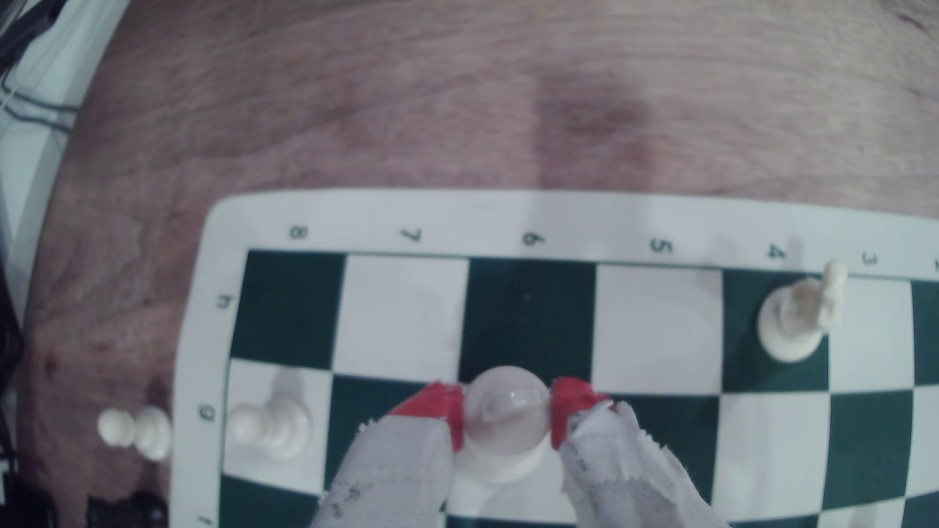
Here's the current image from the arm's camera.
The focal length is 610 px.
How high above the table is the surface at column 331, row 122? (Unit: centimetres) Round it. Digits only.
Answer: 0
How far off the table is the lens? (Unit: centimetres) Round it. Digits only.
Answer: 17
